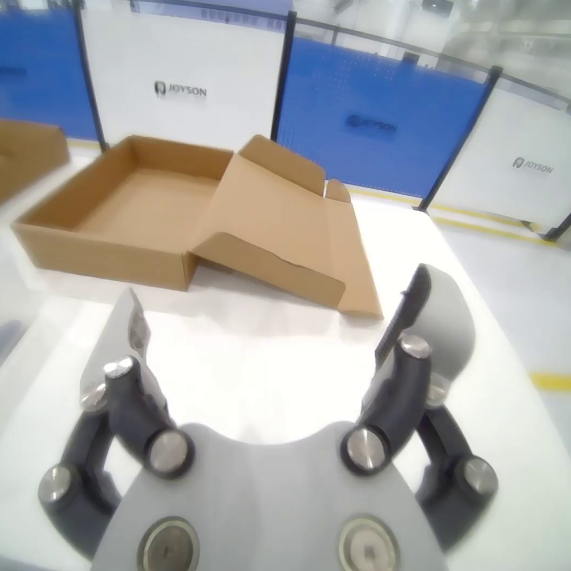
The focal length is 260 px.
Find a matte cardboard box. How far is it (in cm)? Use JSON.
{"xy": [152, 203], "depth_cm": 46.2}
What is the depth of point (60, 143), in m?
0.508
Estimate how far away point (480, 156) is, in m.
2.209
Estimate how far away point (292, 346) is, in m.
0.306
